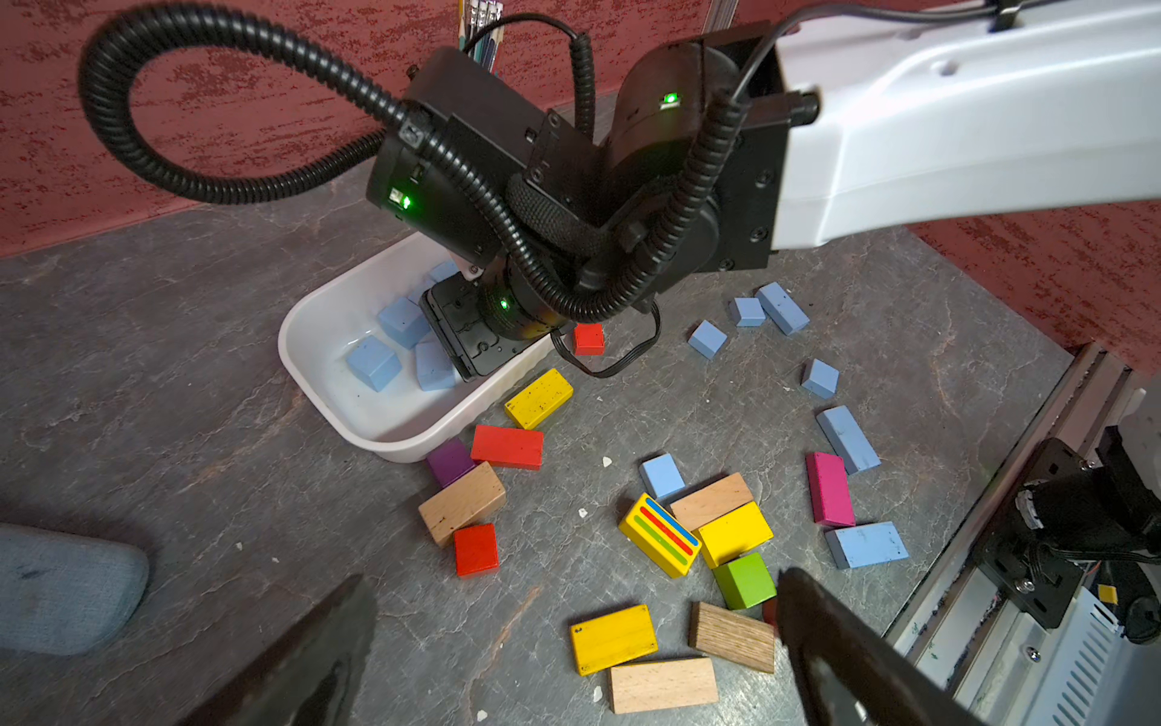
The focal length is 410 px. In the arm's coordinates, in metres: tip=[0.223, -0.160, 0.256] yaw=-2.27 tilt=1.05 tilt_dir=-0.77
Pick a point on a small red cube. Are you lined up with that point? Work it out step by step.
Small red cube: pixel (478, 555)
Going straight down, the gripper lands at: (533, 627)
Error right in the picture ≈ -0.044 m
Error up in the picture ≈ 0.040 m
Picture right, in the arm's axes = (cos(yaw), sin(yaw)) = (cos(-2.27), sin(-2.27)) = (-0.644, -0.765)
Picture up, in the arm's axes = (-sin(yaw), cos(yaw)) = (0.765, -0.644)
Move = error right * picture right + error up * picture up = -0.044 * (-0.644, -0.765) + 0.040 * (0.765, -0.644) = (0.059, 0.008) m
Goal = tip + move = (0.223, -0.160) + (0.059, 0.008) = (0.282, -0.152) m
Length of the move = sqrt(0.059^2 + 0.008^2) = 0.060 m
Lined up (within 0.02 m)? 0.060 >= 0.02, so no
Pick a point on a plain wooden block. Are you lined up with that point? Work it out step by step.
Plain wooden block: pixel (667, 684)
Going straight down, the gripper lands at: (533, 627)
Error right in the picture ≈ 0.094 m
Error up in the picture ≈ -0.032 m
Picture right, in the arm's axes = (cos(yaw), sin(yaw)) = (cos(-2.27), sin(-2.27)) = (-0.644, -0.765)
Picture up, in the arm's axes = (-sin(yaw), cos(yaw)) = (0.765, -0.644)
Move = error right * picture right + error up * picture up = 0.094 * (-0.644, -0.765) + (-0.032) * (0.765, -0.644) = (-0.085, -0.051) m
Goal = tip + move = (0.223, -0.160) + (-0.085, -0.051) = (0.138, -0.211) m
Length of the move = sqrt((-0.085)^2 + (-0.051)^2) = 0.099 m
Lined up (within 0.02 m)? 0.099 >= 0.02, so no
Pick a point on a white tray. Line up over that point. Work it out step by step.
White tray: pixel (396, 421)
Going straight down, the gripper lands at: (533, 627)
Error right in the picture ≈ -0.129 m
Error up in the picture ≈ 0.145 m
Picture right, in the arm's axes = (cos(yaw), sin(yaw)) = (cos(-2.27), sin(-2.27)) = (-0.644, -0.765)
Picture up, in the arm's axes = (-sin(yaw), cos(yaw)) = (0.765, -0.644)
Move = error right * picture right + error up * picture up = -0.129 * (-0.644, -0.765) + 0.145 * (0.765, -0.644) = (0.194, 0.005) m
Goal = tip + move = (0.223, -0.160) + (0.194, 0.005) = (0.417, -0.155) m
Length of the move = sqrt(0.194^2 + 0.005^2) = 0.194 m
Lined up to begin with (within 0.02 m)? 0.194 >= 0.02, so no
